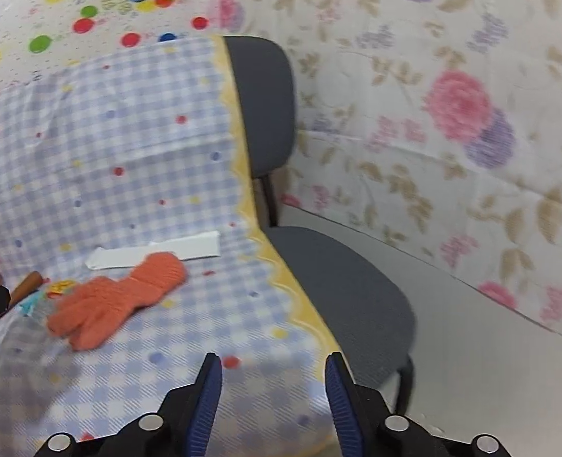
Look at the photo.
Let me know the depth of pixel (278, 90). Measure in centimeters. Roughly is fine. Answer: about 52cm
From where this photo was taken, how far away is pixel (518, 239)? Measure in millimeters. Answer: about 369mm
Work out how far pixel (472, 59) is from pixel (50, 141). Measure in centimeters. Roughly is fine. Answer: about 65cm
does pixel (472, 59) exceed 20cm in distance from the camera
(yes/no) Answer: yes
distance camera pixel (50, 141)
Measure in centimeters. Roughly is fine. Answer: about 40cm
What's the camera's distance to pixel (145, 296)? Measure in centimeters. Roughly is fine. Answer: about 33cm
